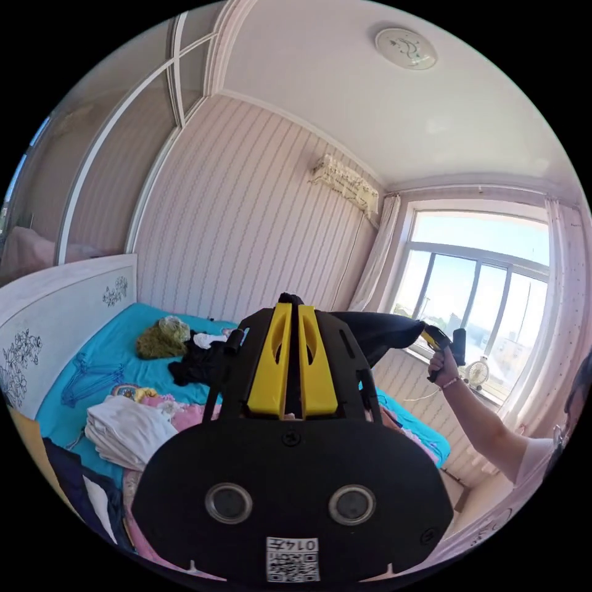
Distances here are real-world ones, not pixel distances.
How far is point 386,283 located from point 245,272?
181.6 cm

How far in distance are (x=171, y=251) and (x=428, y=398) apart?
303.7 cm

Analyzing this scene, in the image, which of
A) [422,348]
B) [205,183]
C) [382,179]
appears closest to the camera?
[205,183]

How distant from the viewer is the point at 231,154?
51.36 inches

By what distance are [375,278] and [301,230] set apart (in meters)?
1.169

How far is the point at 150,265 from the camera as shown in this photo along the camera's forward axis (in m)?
1.316

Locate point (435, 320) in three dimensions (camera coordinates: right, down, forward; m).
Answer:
(1.649, 0.216, 1.677)

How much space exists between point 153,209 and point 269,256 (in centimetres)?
133.3

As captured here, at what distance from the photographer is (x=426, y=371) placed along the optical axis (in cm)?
148.6

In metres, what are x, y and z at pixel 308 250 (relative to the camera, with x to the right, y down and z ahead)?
(0.128, -0.625, 2.052)

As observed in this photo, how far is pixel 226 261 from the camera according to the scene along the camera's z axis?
5.516 ft

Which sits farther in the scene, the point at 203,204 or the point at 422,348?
the point at 422,348

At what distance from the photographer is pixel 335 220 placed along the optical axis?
2075mm

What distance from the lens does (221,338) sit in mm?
1405

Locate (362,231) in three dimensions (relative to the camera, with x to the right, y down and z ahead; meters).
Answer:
(0.953, -1.027, 2.305)

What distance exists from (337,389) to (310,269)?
212.9 cm

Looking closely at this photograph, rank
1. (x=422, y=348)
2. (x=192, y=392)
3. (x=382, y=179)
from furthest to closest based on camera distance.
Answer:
(x=382, y=179)
(x=422, y=348)
(x=192, y=392)

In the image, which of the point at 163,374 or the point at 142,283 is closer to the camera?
the point at 163,374

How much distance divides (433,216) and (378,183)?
992 mm

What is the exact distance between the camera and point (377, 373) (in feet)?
6.534

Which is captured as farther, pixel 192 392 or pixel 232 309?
pixel 232 309

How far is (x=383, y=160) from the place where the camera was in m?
1.691

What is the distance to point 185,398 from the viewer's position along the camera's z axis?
27.83 inches
